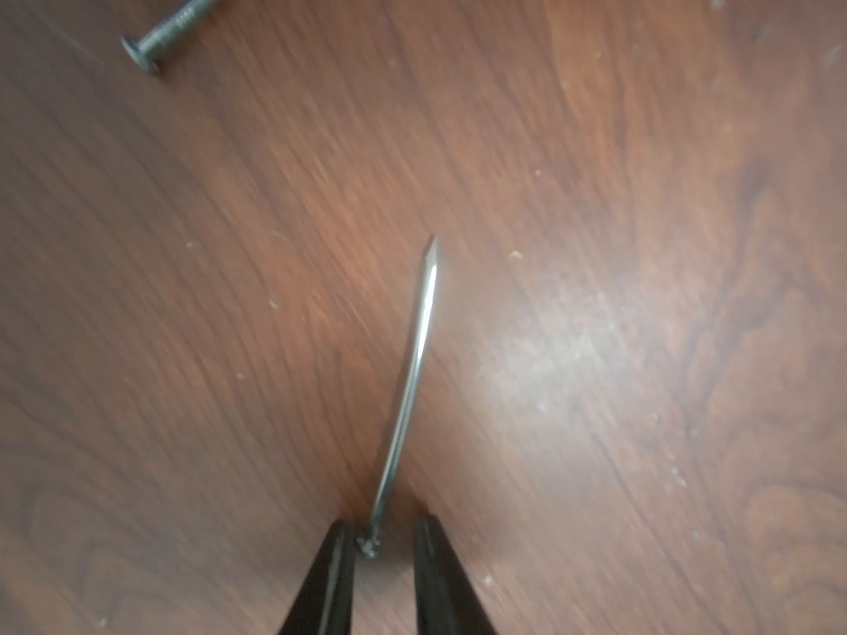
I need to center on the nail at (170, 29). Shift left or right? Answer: Looks like left.
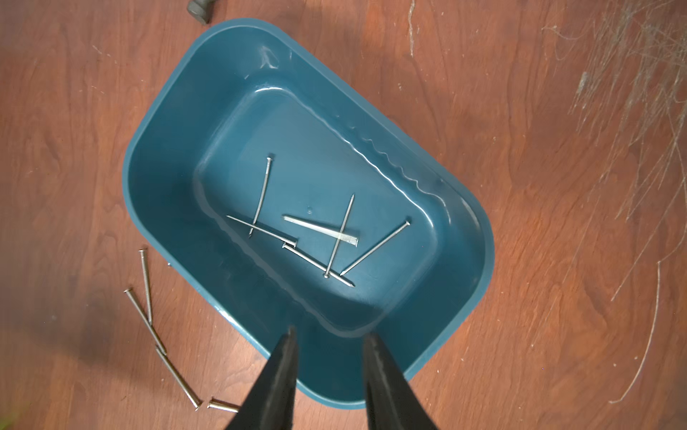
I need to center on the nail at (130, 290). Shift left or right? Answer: Looks like left.
